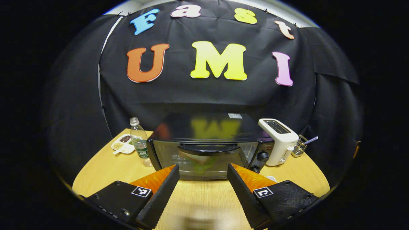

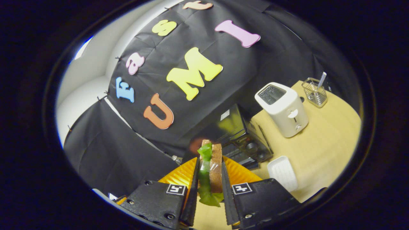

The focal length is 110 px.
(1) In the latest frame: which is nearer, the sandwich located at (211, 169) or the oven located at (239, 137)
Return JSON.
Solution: {"estimate": "sandwich"}
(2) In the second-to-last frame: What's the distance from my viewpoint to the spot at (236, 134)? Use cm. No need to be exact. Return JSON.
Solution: {"estimate_cm": 27}
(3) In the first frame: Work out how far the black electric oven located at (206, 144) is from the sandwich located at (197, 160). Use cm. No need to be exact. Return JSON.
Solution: {"estimate_cm": 7}
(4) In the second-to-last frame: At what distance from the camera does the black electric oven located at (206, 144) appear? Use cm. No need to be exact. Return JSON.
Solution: {"estimate_cm": 23}
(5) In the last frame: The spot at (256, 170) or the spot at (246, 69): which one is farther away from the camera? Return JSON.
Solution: {"estimate": "spot at (246, 69)"}
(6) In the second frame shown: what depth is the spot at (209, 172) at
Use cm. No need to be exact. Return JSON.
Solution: {"estimate_cm": 11}
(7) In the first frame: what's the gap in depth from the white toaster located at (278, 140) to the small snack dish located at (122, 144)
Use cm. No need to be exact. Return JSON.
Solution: {"estimate_cm": 11}
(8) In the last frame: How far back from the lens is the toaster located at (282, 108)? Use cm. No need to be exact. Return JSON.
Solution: {"estimate_cm": 25}
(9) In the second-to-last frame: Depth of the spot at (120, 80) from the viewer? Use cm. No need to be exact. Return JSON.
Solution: {"estimate_cm": 57}
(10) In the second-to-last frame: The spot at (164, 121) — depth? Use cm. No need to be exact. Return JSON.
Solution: {"estimate_cm": 33}
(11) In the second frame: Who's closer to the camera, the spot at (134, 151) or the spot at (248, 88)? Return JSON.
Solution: {"estimate": "spot at (248, 88)"}
